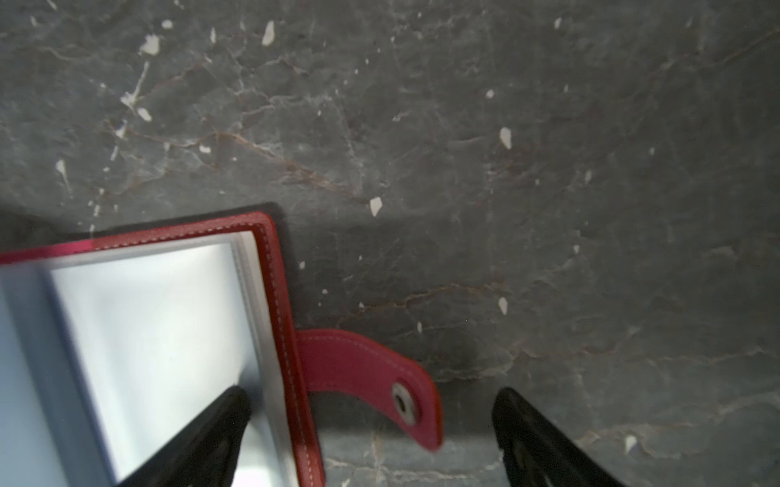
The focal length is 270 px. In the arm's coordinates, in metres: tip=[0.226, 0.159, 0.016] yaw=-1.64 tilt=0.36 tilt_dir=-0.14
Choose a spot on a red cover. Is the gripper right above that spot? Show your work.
Red cover: at (347, 364)
Spot straight below the gripper: (370, 385)
Offset right in the image ≈ -0.008 m
Offset up in the image ≈ 0.007 m
Image right, in the arm's axes = (cos(yaw), sin(yaw)) = (cos(-1.64), sin(-1.64)) = (-0.069, -0.998)
Image up, in the arm's axes = (-sin(yaw), cos(yaw)) = (0.998, -0.069)
Move = offset right · image right + offset up · image up = -0.008 · (-0.069, -0.998) + 0.007 · (0.998, -0.069) = (0.008, 0.008) m
Target = tip + move = (0.226, 0.159) + (0.008, 0.008) = (0.234, 0.167) m
Length of the move = √(0.008² + 0.008²) = 0.011 m
Lined up (within 0.02 m)? 0.011 < 0.02, so yes
